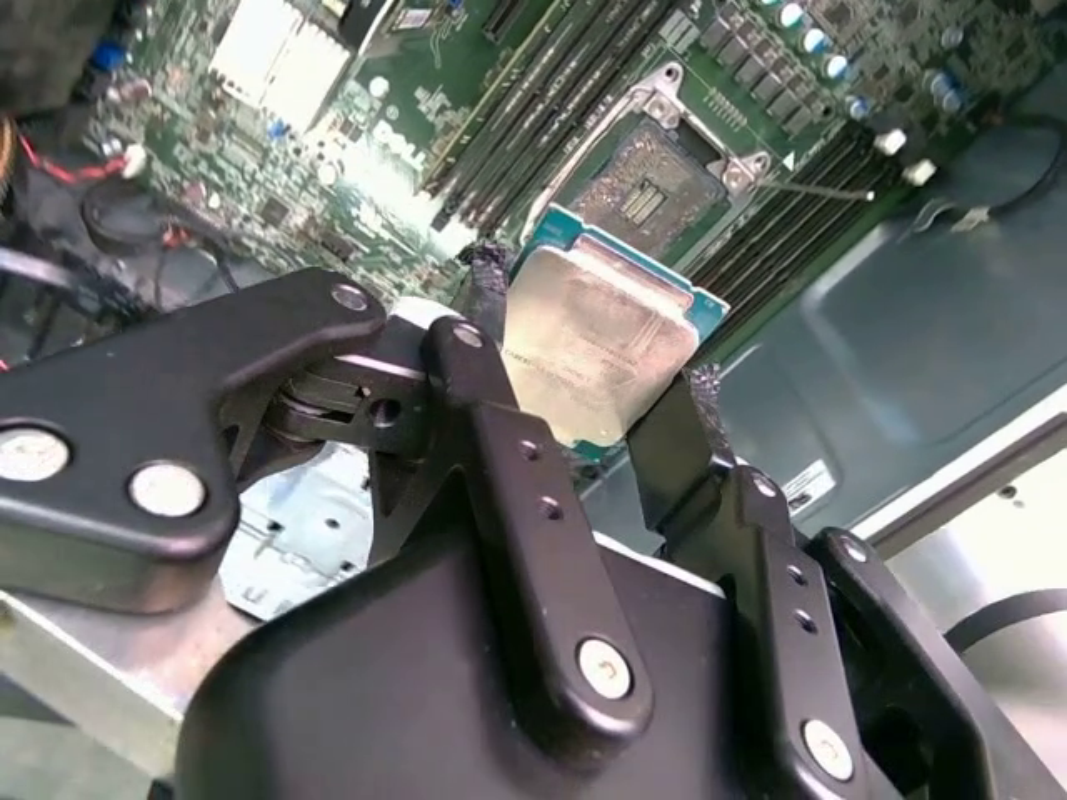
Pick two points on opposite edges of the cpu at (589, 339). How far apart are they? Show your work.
Physical size ≈ 4.2 cm
Opposite edges: (507, 290), (665, 386)
Size in the image = √((665 - 507)² + (386 - 290)²) = 185 px
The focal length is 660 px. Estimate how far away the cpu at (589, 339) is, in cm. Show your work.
Depth = focal length · physical size / size in the image = 660 · 4.2 / 185 = 15.0 cm
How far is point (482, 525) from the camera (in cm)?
7.6
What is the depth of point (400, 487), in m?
0.106
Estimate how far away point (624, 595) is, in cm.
8.1
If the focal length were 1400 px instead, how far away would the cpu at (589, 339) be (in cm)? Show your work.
Depth = focal length · physical size / size in the image = 1400 · 4.2 / 185 = 31.8 cm
